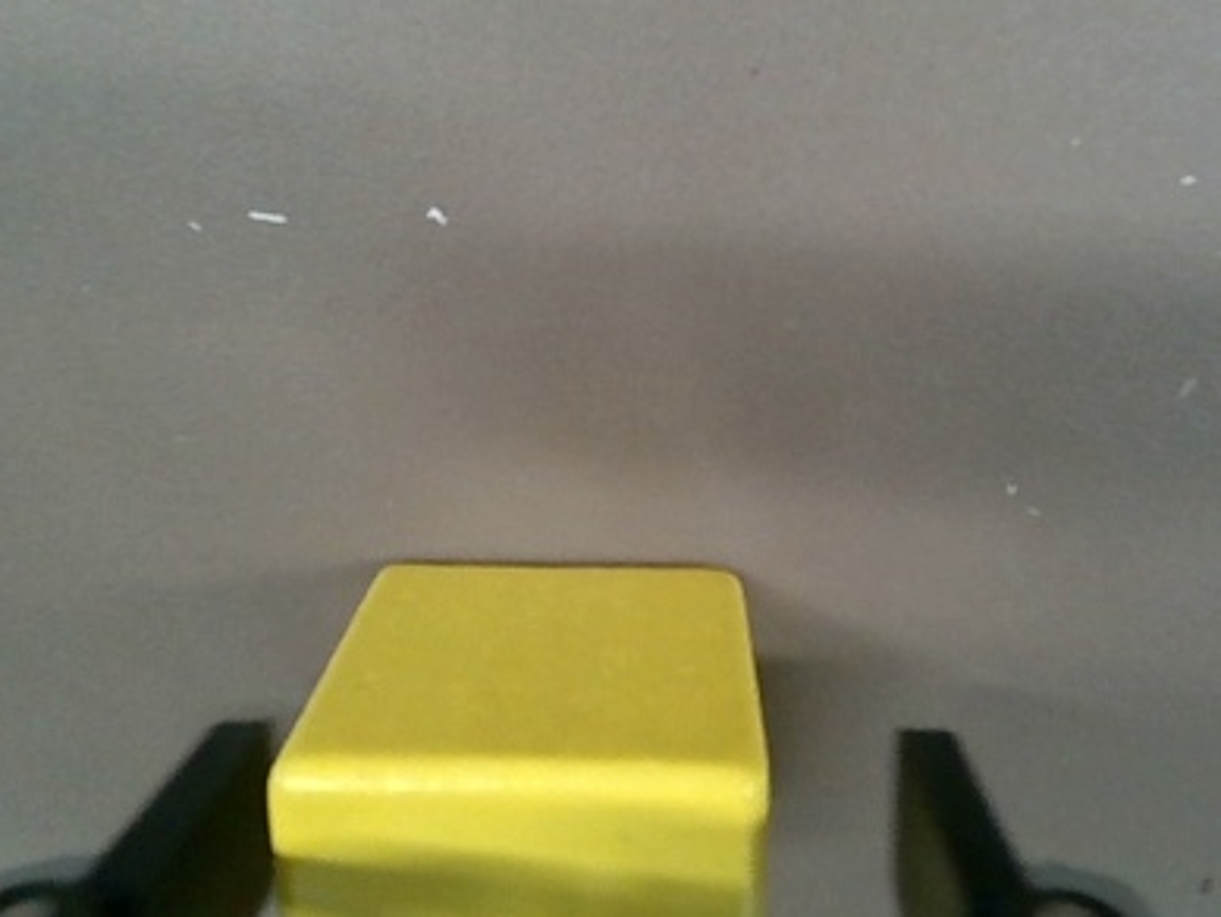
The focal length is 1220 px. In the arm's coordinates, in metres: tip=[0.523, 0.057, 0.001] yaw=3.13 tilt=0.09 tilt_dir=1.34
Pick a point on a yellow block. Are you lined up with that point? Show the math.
Yellow block: pixel (519, 783)
Spot straight below the gripper: (596, 773)
Offset right in the image ≈ -0.004 m
Offset up in the image ≈ 0.023 m
Image right, in the arm's axes = (cos(yaw), sin(yaw)) = (cos(3.13), sin(3.13)) = (-1.000, 0.012)
Image up, in the arm's axes = (-sin(yaw), cos(yaw)) = (-0.012, -1.000)
Move = offset right × image right + offset up × image up = -0.004 × (-1.000, 0.012) + 0.023 × (-0.012, -1.000) = (0.004, -0.023) m
New position = tip + move = (0.523, 0.057) + (0.004, -0.023) = (0.527, 0.034) m
Length of the move = √(0.004² + (-0.023)²) = 0.023 m
Lined up (within 0.02 m)? 0.023 ≥ 0.02, so no
